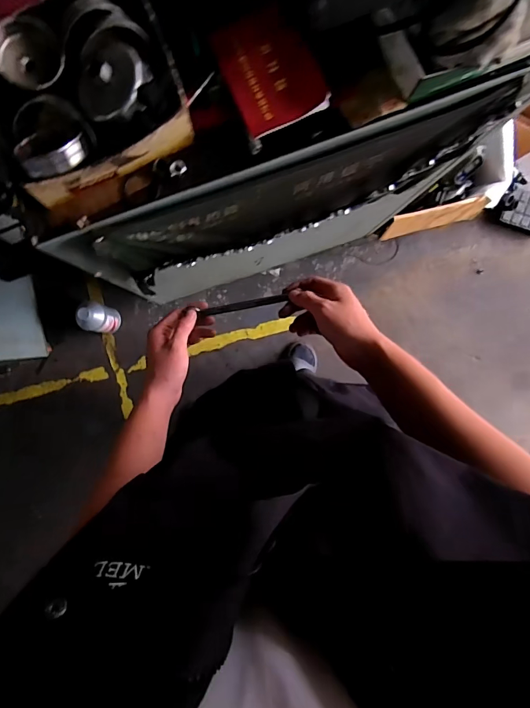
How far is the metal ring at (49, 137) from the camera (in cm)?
43.1
